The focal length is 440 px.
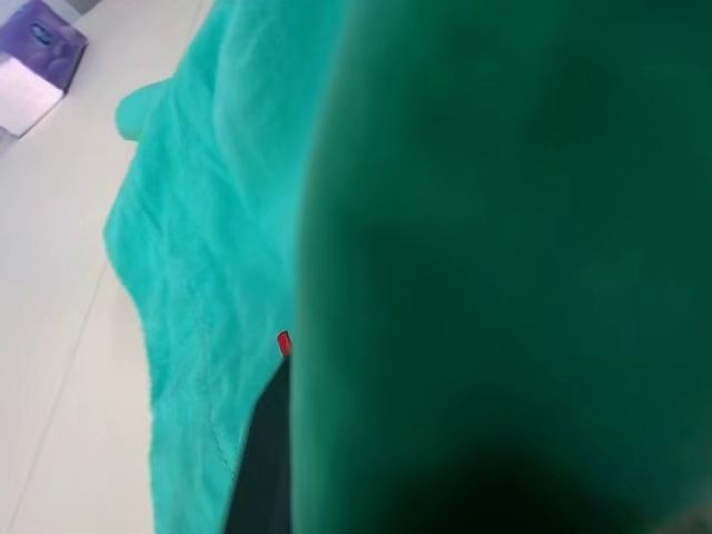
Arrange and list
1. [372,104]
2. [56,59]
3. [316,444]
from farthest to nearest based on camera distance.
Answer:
1. [56,59]
2. [372,104]
3. [316,444]

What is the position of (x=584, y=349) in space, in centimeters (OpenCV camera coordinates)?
(3.8, 1.3, 7.2)

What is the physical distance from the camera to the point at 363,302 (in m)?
0.071

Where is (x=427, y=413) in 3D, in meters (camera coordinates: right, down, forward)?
(0.010, 0.021, 0.063)

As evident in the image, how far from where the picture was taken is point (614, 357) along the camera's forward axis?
71 mm

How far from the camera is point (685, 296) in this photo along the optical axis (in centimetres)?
7.3

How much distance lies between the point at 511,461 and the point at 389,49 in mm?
80

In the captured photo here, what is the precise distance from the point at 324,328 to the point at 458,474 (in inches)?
1.13

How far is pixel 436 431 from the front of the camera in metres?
0.063

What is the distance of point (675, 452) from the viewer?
66mm

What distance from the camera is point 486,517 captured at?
0.214 ft

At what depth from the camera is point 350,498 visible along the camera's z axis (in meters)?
0.063

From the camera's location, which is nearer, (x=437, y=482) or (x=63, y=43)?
(x=437, y=482)

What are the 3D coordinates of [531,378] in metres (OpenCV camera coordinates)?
(0.028, 0.017, 0.069)

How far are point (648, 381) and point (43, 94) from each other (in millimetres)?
566

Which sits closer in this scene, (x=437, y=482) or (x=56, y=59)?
(x=437, y=482)

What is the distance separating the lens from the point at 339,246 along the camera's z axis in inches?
3.00

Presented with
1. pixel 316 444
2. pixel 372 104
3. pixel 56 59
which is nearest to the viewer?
pixel 316 444

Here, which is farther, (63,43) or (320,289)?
(63,43)

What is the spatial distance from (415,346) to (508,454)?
0.067 feet

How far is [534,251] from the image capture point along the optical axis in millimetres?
79

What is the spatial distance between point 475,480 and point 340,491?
1.9cm

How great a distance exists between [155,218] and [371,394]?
0.140 meters
